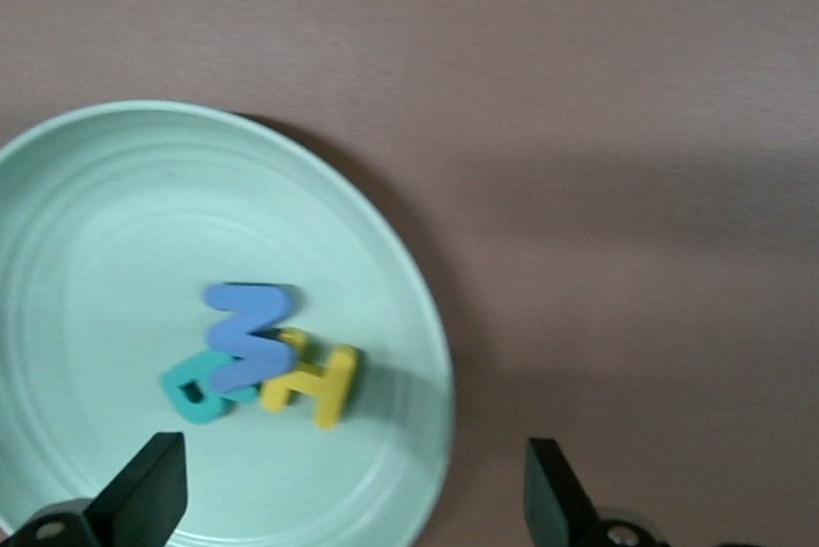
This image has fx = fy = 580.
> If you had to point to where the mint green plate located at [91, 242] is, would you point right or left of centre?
left
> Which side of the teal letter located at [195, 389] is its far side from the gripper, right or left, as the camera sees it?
left
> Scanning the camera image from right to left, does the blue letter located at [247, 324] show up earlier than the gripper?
no
